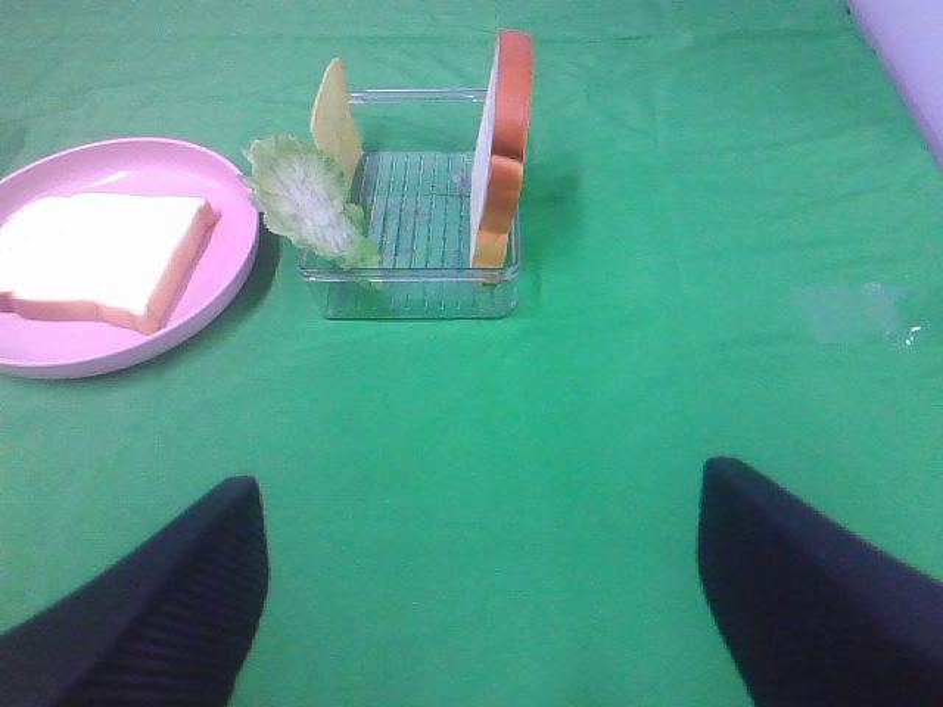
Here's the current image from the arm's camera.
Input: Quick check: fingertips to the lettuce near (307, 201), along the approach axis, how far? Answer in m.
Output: 0.346 m
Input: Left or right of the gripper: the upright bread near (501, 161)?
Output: Right
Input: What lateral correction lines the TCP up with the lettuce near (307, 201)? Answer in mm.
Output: Left: 93 mm
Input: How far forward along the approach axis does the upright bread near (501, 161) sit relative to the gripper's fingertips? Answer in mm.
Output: 310 mm
